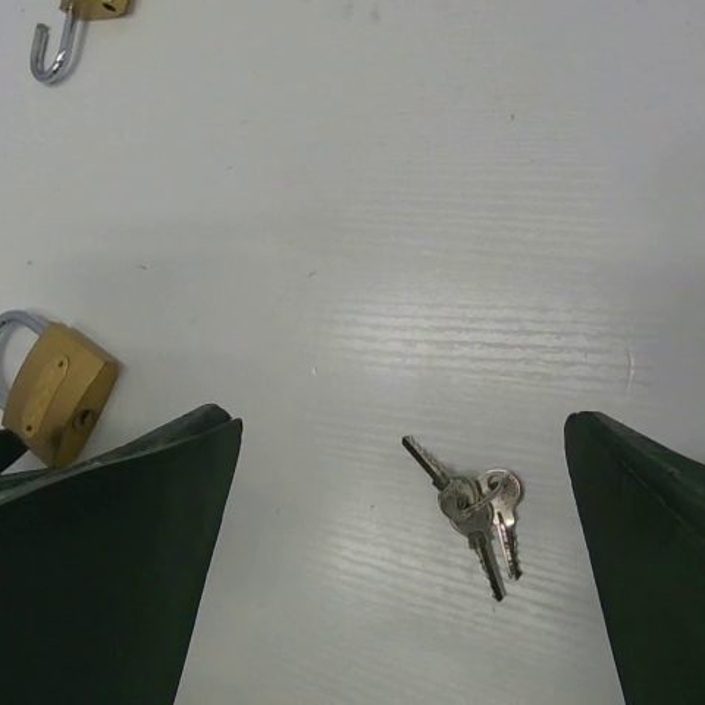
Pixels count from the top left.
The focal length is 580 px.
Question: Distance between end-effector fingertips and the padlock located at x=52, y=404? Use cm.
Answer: 24.8

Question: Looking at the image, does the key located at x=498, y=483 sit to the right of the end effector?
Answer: Yep.

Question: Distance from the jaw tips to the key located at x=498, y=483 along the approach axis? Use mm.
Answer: 25

